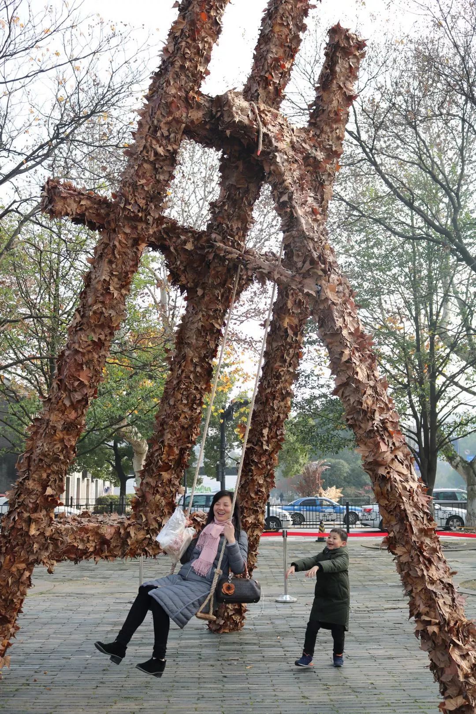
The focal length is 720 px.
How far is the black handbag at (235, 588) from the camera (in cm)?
492.6
